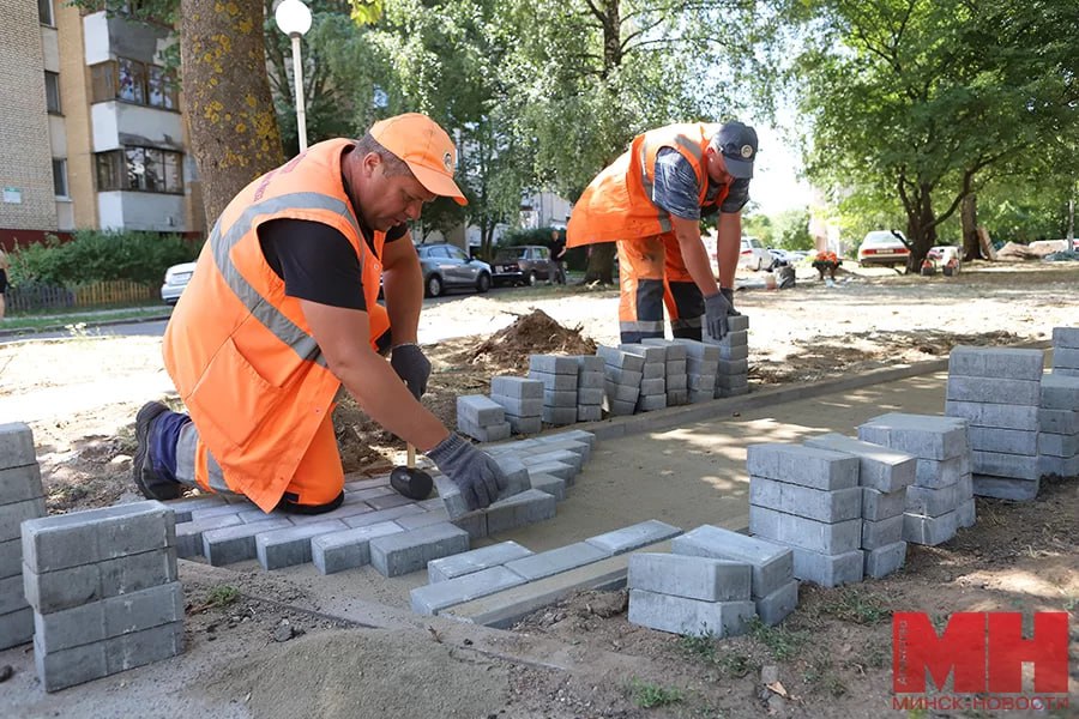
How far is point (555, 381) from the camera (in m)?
4.836
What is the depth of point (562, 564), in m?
2.813
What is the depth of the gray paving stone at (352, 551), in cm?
300.4
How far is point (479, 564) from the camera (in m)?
2.809
